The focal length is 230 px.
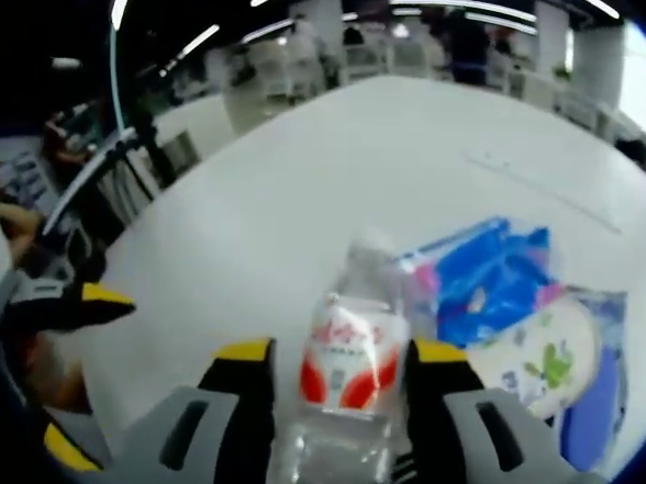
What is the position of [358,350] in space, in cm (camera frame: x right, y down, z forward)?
(1.5, 4.8, 9.4)

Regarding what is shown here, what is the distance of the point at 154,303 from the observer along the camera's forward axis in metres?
0.203

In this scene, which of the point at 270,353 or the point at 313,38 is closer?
the point at 270,353

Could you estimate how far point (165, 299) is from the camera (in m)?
0.204

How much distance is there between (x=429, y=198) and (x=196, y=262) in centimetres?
26.1

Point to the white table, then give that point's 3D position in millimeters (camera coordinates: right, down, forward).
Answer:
[305, 190], at (-21, -61, 274)

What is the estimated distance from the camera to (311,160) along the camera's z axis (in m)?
0.323

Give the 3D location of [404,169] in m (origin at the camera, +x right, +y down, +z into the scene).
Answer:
(0.101, -0.090, 0.268)

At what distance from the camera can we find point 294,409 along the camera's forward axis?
12.3cm

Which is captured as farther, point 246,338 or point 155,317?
point 155,317

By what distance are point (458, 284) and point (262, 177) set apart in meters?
0.286

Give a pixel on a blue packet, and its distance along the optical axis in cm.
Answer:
(490, 283), 12.8 cm

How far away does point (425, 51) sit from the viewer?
151.4 cm

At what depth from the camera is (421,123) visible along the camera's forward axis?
359mm

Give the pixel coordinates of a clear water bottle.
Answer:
(347,360)

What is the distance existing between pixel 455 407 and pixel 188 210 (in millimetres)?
368

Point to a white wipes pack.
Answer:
[547,355]

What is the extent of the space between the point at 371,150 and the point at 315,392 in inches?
12.09

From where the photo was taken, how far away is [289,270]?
200mm

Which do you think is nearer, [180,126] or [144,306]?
[144,306]

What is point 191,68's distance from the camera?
285.7cm
